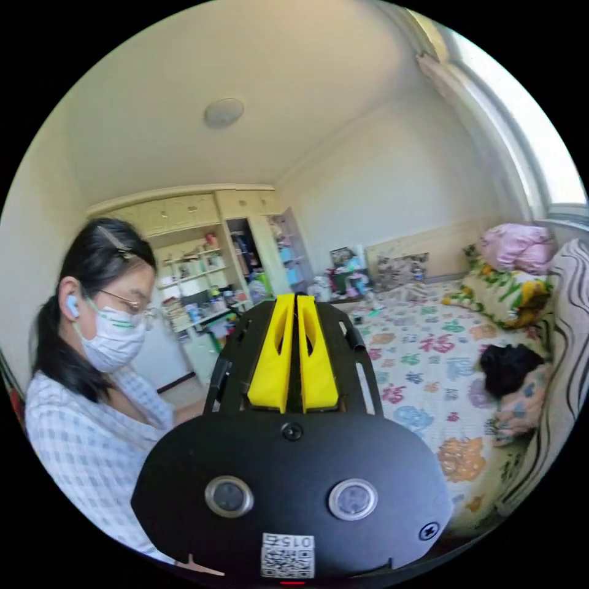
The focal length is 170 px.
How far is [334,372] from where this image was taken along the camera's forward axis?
68 mm

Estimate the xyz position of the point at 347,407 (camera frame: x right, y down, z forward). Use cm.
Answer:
(1.9, 4.0, 5.5)

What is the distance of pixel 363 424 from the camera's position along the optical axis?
45 millimetres

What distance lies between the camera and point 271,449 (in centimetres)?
4.0

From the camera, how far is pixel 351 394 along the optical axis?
59 millimetres

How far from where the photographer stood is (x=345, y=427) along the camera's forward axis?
45mm

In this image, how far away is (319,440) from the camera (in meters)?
0.042

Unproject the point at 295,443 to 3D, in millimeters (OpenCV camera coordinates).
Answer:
(0, 43, 41)

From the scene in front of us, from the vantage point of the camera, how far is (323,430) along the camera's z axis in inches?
1.74

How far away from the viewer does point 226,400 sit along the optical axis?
57 mm

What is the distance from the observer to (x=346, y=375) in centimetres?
6.6
